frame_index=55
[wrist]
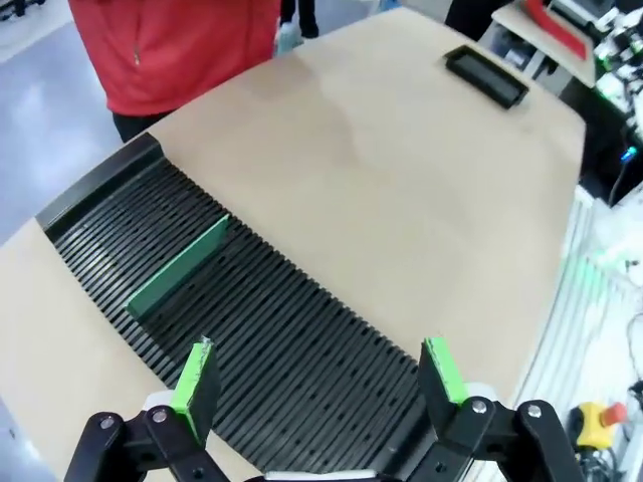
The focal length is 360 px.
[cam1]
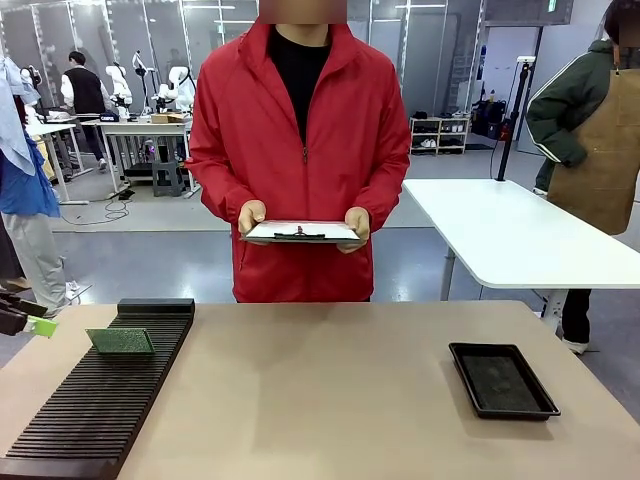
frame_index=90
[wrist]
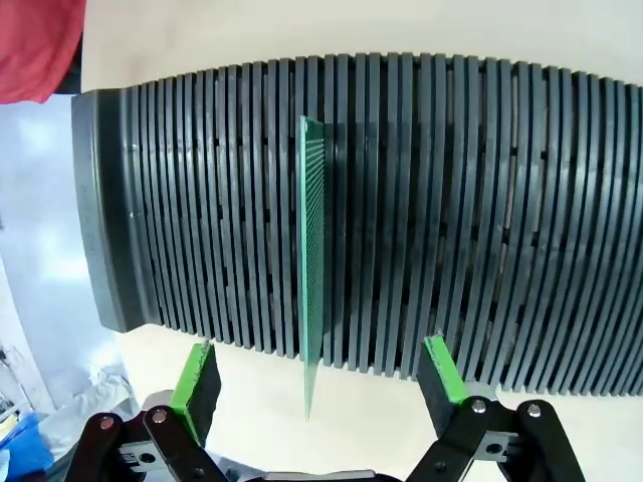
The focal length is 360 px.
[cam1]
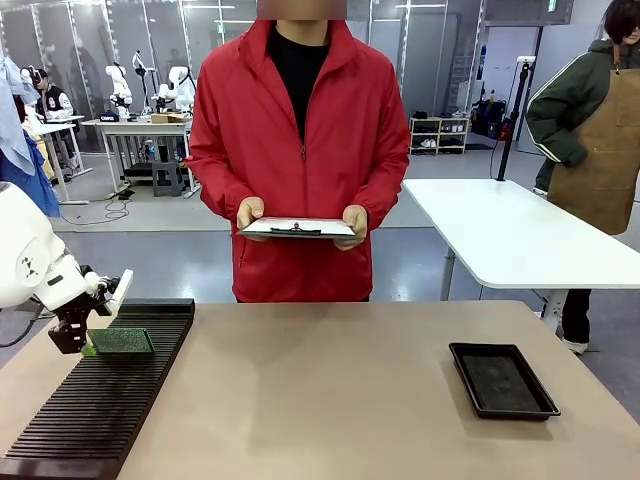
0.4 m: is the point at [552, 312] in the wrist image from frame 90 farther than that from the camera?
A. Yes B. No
B.

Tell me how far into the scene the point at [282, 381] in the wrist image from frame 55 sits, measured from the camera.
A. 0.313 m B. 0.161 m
A.

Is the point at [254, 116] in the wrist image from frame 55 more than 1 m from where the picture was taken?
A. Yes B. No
B.

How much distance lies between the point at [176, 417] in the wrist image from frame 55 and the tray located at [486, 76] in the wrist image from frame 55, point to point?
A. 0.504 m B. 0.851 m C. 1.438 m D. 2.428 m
B.

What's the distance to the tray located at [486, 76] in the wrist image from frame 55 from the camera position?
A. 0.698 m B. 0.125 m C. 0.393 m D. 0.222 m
A.

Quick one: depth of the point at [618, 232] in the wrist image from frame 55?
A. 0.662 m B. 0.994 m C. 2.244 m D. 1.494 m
A.

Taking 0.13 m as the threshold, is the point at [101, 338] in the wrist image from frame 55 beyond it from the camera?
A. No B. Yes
B.

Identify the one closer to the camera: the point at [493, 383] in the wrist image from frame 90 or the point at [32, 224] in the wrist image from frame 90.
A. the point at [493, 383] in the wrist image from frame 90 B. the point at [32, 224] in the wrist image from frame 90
A.

